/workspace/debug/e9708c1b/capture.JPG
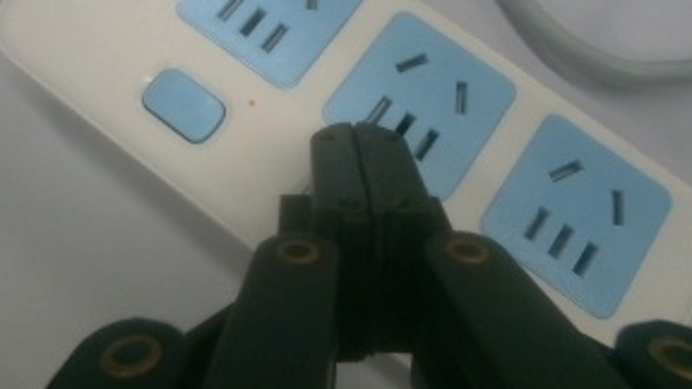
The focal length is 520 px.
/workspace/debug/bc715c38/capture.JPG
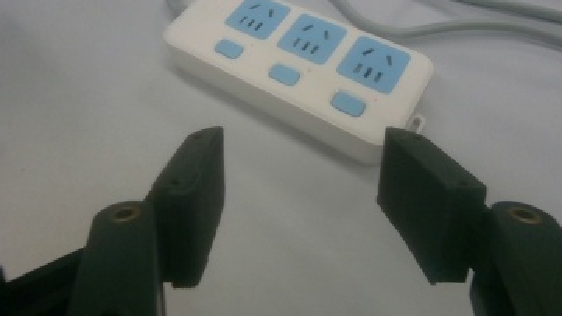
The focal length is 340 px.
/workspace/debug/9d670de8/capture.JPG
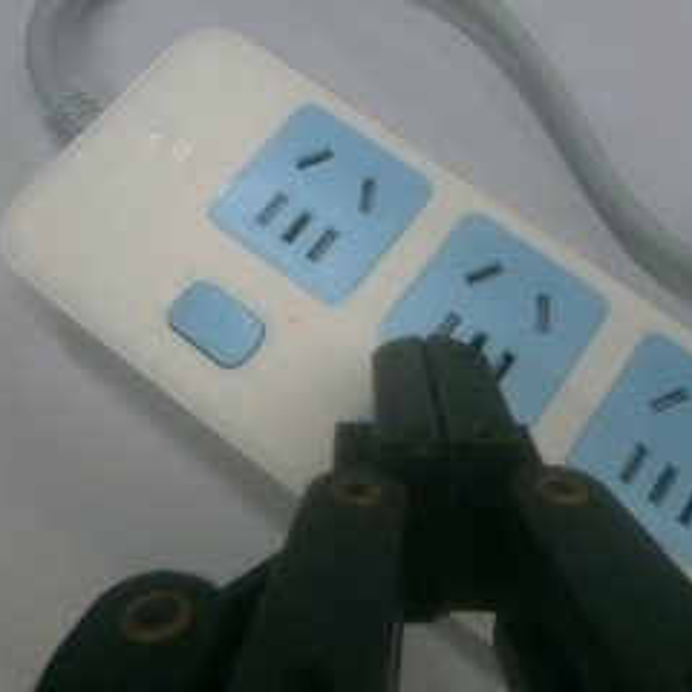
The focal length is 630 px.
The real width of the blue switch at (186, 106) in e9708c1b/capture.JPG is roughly 0.011 meters.
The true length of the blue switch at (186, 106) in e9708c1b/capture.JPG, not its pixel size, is 0.018 meters.
